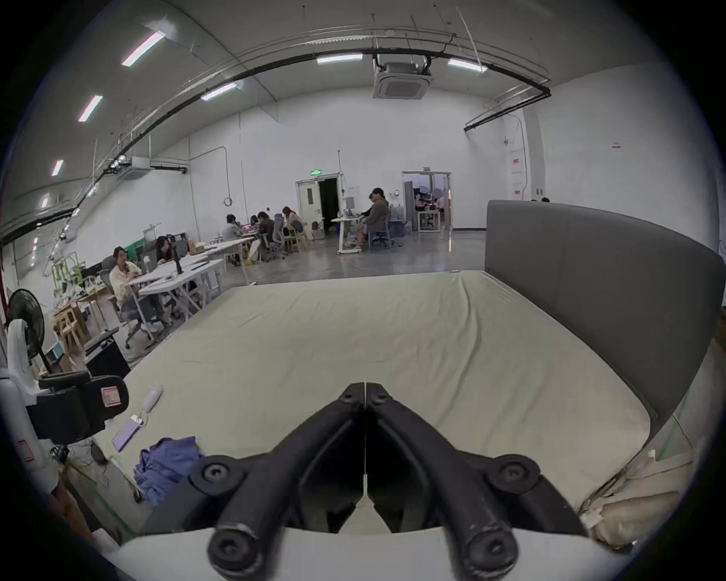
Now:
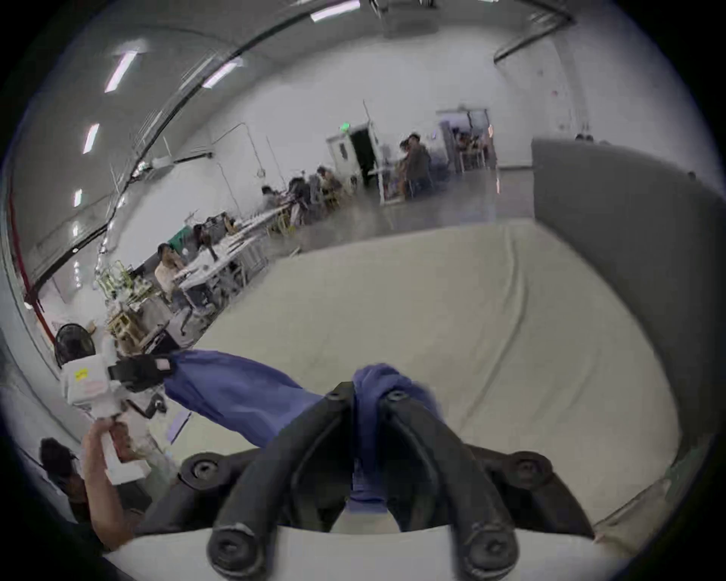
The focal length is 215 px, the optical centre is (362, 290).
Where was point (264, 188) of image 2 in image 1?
[230, 217]
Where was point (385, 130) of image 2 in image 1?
[352, 182]
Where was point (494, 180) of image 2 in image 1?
[446, 240]
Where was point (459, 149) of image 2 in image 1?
[418, 209]
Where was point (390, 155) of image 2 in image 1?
[353, 206]
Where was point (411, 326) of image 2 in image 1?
[378, 351]
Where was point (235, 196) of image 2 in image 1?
[198, 219]
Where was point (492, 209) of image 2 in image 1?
[442, 265]
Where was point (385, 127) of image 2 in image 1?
[353, 180]
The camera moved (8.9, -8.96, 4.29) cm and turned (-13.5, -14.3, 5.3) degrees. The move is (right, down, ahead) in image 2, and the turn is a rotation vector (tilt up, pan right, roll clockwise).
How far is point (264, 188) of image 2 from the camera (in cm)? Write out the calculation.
Match in image 1: (230, 217)
Lens distortion: too large to triangulate
Estimated depth ≈ 447.6 cm
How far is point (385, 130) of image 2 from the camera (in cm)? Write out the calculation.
Match in image 1: (352, 182)
Lens distortion: too large to triangulate
Estimated depth ≈ 531.7 cm
